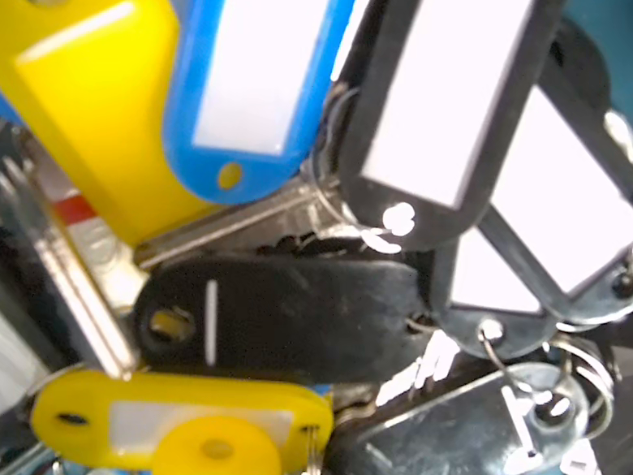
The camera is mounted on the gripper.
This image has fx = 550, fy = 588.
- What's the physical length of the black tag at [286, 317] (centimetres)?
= 4.3
